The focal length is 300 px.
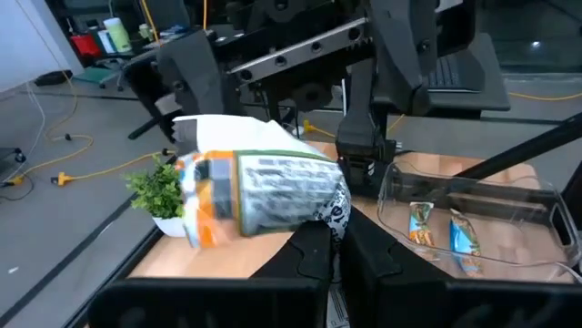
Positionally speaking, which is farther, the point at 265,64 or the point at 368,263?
the point at 265,64

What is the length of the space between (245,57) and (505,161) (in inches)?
19.15

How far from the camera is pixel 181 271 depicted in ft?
1.77

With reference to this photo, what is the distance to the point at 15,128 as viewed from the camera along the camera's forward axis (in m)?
3.41

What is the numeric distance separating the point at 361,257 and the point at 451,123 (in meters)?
2.73

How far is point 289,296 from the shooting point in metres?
0.04

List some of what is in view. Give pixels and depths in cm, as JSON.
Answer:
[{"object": "bar", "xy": [264, 187], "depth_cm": 8.6}, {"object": "wrapper", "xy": [332, 214], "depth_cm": 8.9}]

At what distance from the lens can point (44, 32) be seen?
4.22 meters

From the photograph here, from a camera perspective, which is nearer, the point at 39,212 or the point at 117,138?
the point at 39,212

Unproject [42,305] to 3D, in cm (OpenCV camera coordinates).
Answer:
(-132.0, 72.8, 153.2)

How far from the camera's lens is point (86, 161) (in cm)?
265.3

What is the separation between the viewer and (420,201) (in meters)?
0.59

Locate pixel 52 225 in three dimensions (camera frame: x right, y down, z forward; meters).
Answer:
(-1.680, 0.407, 2.027)

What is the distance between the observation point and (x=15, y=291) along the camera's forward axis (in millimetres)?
1626

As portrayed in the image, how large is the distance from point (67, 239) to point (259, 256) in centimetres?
197.4

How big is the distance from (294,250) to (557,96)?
132.04 inches

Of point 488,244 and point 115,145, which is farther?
point 115,145

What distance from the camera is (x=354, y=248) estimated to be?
7.3cm
